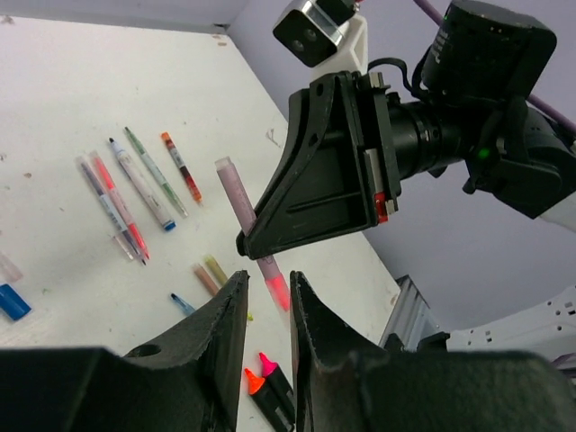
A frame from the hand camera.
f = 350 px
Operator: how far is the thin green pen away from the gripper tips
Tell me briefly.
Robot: 39.1 cm, roughly.
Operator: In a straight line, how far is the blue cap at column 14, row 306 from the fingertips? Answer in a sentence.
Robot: Distance is 27.6 cm.
